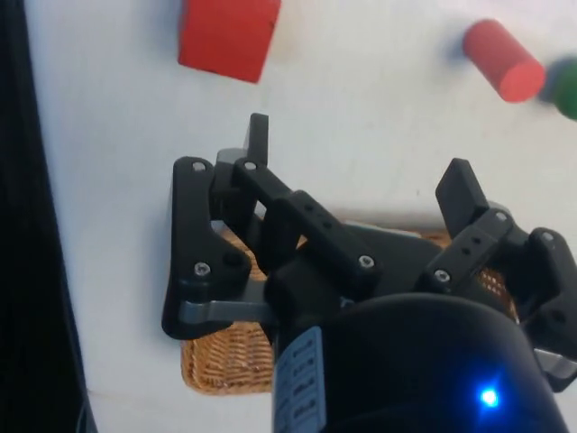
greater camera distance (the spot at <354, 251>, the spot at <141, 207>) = spot at <141, 207>
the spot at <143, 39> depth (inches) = 13.6
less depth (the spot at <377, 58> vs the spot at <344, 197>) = spot at <377, 58>
